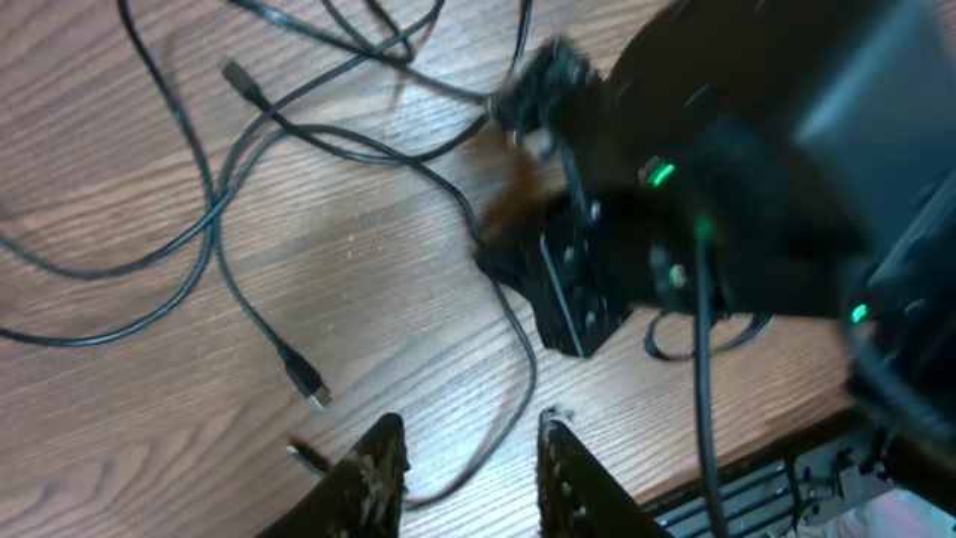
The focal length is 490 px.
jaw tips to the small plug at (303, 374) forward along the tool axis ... 19 cm
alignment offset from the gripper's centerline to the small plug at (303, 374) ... Left: 12 cm, down: 14 cm
